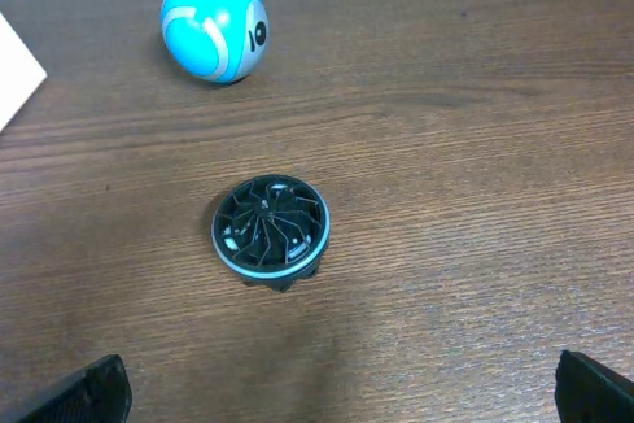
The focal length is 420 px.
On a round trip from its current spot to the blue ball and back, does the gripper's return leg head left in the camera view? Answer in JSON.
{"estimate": "no"}
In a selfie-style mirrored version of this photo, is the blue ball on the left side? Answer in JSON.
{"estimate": "no"}
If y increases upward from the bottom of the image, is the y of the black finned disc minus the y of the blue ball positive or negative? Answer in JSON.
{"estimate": "negative"}
